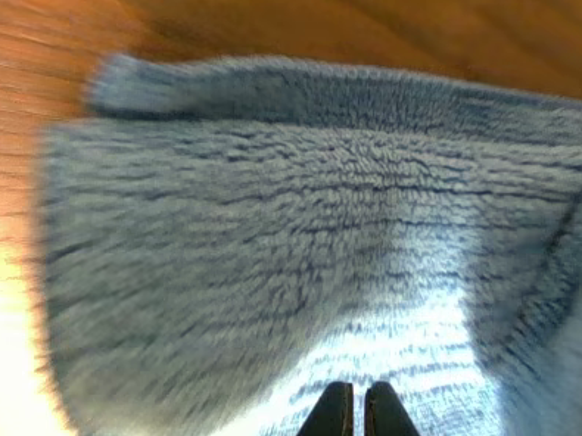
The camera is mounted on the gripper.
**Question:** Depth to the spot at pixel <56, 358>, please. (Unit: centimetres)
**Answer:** 10.7 centimetres

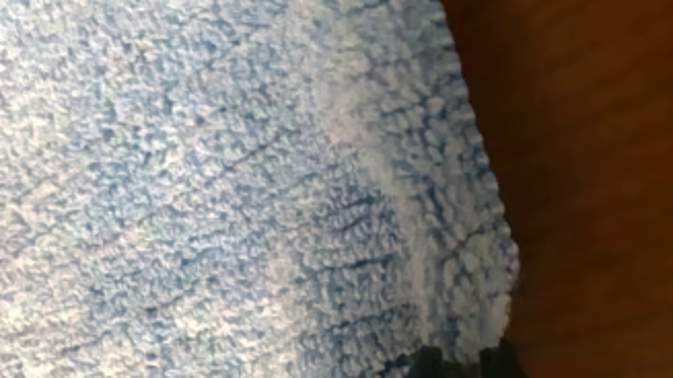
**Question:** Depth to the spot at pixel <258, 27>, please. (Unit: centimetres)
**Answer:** 10.0 centimetres

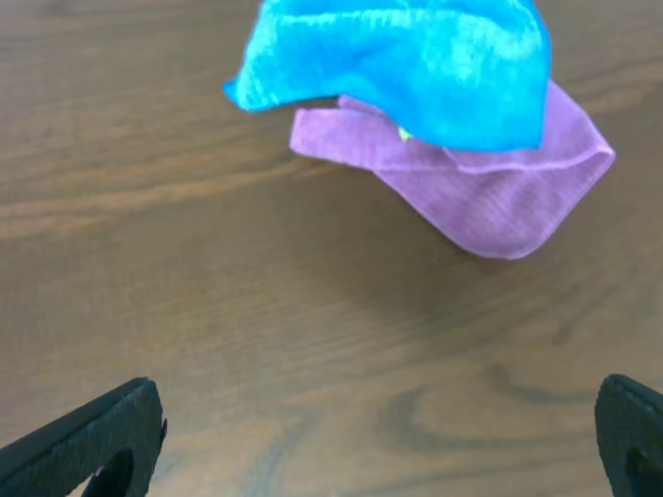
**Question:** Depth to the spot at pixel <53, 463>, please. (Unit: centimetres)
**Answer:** 7.1 centimetres

